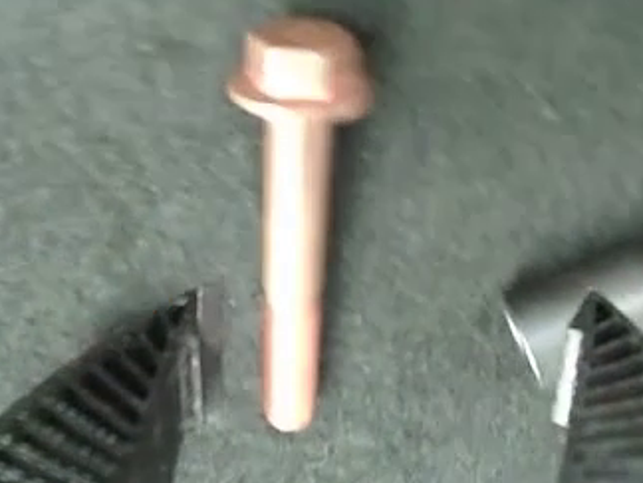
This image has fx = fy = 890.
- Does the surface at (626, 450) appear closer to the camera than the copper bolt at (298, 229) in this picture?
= yes
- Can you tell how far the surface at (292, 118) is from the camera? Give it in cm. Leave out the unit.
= 13.8
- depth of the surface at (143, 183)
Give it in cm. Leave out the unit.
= 14.3
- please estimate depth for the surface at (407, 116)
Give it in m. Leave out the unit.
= 0.145
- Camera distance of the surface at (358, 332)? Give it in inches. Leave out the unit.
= 6.6
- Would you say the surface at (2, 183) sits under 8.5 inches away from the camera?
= yes
